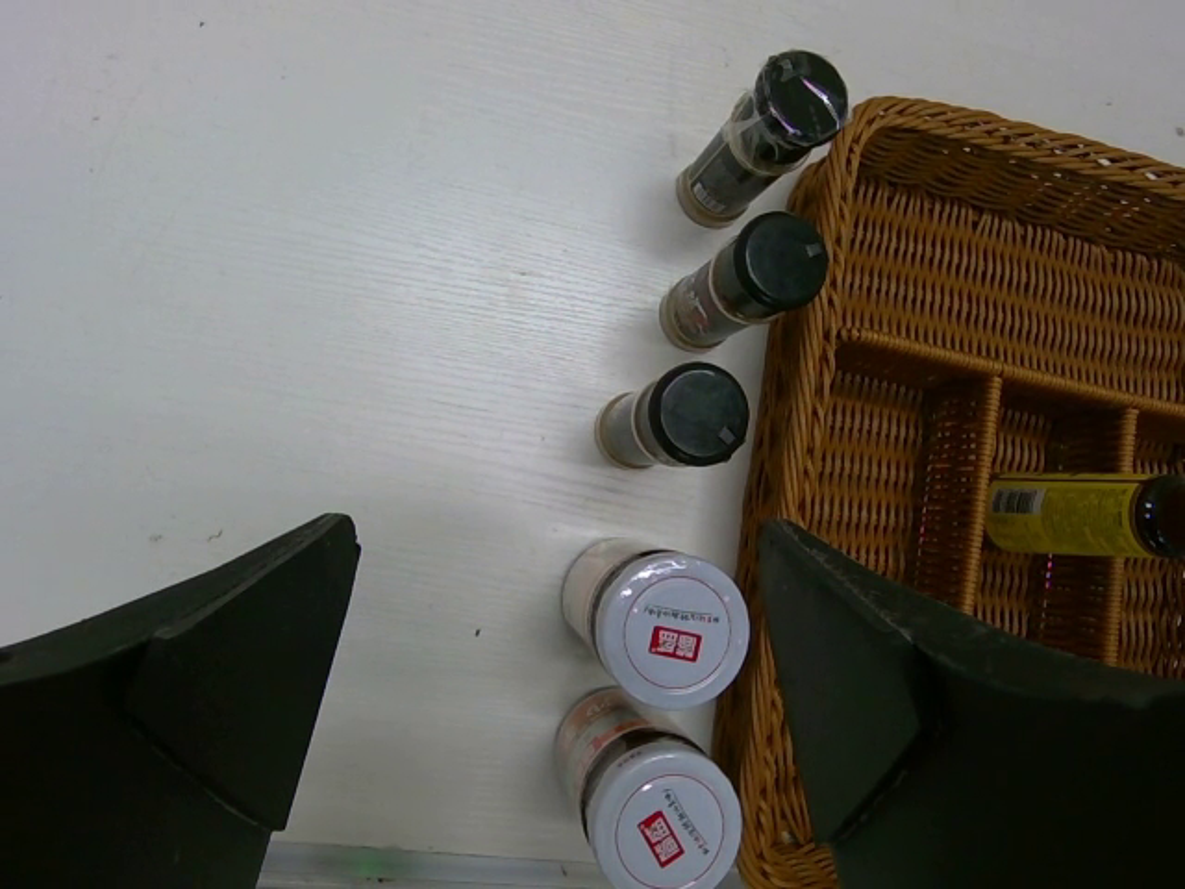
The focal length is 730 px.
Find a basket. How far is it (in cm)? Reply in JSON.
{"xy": [993, 328], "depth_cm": 42.2}
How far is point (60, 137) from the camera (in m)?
0.339
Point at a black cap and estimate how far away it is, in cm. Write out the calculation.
Position in the image: (697, 412)
Opposite edges: (698, 363), (698, 465)
Size in the image = 465 − 363 = 102 px
True size ≈ 3.9 cm
Distance from the camera = focal length × true size / size in the image = 730 × 3.9 / 102 = 27.9 cm
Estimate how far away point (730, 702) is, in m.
0.360
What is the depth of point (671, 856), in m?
0.280
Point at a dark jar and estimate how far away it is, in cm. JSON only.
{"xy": [791, 112], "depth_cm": 29.1}
